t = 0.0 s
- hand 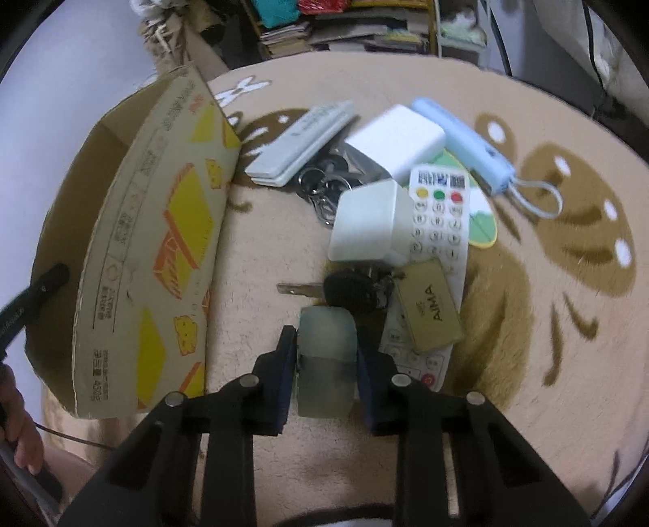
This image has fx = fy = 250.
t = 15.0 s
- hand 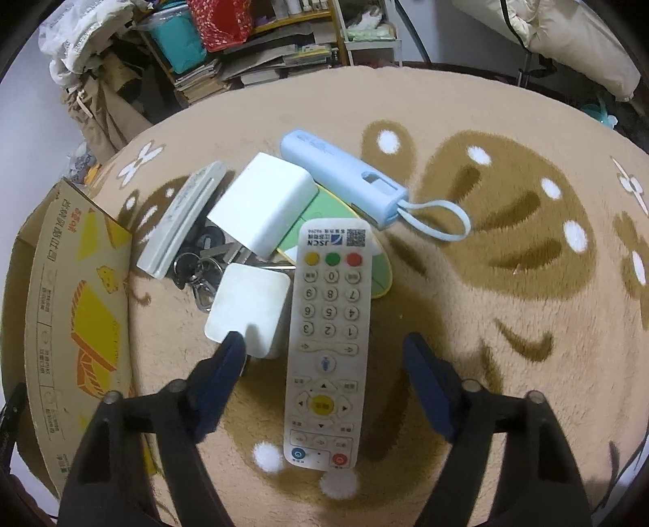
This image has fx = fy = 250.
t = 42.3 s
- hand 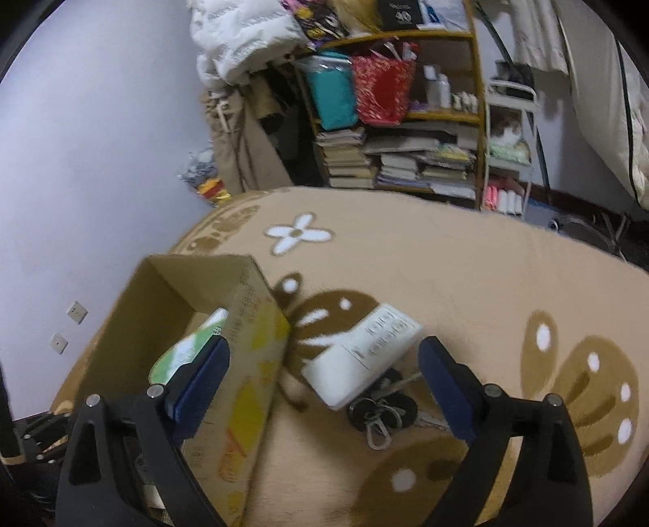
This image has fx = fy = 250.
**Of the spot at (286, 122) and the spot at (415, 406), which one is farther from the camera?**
The spot at (286, 122).

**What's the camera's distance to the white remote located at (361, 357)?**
Close to 20.1 cm.

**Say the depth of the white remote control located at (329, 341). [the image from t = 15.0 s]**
12.7 cm, roughly.

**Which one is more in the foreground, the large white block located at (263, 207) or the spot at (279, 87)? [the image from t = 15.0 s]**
That would be the large white block located at (263, 207).

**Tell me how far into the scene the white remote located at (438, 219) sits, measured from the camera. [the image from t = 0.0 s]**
Roughly 14.6 cm.

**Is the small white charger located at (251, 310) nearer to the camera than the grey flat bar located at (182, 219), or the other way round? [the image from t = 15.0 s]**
The small white charger is nearer the lens.

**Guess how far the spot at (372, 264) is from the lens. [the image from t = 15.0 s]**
Its depth is about 15.3 cm.

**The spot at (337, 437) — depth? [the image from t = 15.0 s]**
11.2 cm or so.

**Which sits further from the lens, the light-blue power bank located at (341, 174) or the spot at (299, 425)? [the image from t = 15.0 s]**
That would be the light-blue power bank located at (341, 174).

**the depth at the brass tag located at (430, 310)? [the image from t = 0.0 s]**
Maybe 13.2 cm.

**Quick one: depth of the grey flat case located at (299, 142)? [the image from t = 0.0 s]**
The camera is 18.1 cm from the grey flat case located at (299, 142).

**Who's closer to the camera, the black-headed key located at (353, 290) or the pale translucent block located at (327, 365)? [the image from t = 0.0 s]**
The pale translucent block.

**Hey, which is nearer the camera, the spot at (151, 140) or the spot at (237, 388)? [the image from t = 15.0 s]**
the spot at (237, 388)

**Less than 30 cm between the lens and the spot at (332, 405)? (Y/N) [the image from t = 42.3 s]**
Y.

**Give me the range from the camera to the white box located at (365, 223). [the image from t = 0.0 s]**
Maybe 14.9 cm.

